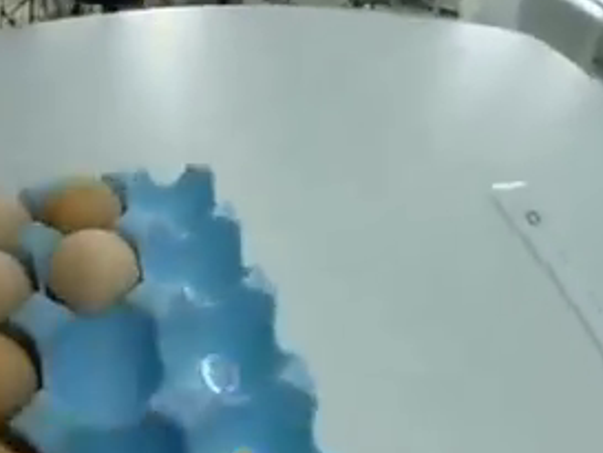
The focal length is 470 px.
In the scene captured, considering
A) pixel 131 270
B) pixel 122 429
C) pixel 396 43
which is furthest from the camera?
pixel 396 43

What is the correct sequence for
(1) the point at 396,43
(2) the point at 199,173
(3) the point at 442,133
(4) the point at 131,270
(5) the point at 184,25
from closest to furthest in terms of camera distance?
(4) the point at 131,270 → (2) the point at 199,173 → (3) the point at 442,133 → (5) the point at 184,25 → (1) the point at 396,43

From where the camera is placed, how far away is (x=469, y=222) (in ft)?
1.031

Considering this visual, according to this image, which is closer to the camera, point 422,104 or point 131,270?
point 131,270

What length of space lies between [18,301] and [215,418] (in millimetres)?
90

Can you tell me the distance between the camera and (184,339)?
173 mm

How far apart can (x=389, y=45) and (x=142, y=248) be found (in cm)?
49.6

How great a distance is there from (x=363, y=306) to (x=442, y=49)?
1.664 feet

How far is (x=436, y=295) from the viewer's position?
255 millimetres

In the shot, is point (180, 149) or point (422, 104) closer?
point (180, 149)

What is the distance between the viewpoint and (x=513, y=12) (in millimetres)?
2701

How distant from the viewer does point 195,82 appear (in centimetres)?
40.2

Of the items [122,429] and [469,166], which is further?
[469,166]

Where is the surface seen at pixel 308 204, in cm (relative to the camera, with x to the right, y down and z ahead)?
(0.4, -1.4, 29.2)

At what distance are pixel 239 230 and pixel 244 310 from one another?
0.044 m

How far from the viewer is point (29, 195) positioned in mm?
211

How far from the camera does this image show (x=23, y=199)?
0.680ft

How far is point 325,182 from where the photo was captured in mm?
314

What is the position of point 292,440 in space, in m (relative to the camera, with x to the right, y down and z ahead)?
(0.001, 0.076, 0.155)

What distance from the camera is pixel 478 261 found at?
0.285 meters

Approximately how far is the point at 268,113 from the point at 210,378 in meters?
0.258

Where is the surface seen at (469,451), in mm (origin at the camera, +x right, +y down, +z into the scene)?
(84, 98, 187)

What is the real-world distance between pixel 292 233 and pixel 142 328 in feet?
0.399
